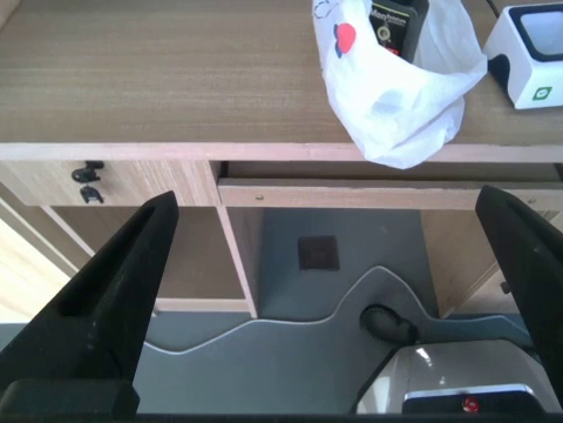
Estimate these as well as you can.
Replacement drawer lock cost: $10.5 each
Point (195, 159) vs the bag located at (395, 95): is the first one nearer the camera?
no
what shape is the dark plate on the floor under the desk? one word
Square
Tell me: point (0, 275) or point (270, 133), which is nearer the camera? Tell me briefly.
Looking at point (0, 275) and point (270, 133), the camera sits closer to point (270, 133).
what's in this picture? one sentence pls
A wrist or gripper camera looks down at a wood-look desk with a white plastic bag on top, and a cable and a silver and black device below it, with two black gripper fingers at the sides.
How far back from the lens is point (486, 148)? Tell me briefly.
The distance from the camera to point (486, 148) is 0.406 m.
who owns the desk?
Can't tell who owns it from a photo.
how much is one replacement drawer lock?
It's $10.5 each.
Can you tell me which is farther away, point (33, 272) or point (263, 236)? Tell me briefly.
Between point (263, 236) and point (33, 272), the one that lies farther from the camera is point (263, 236).
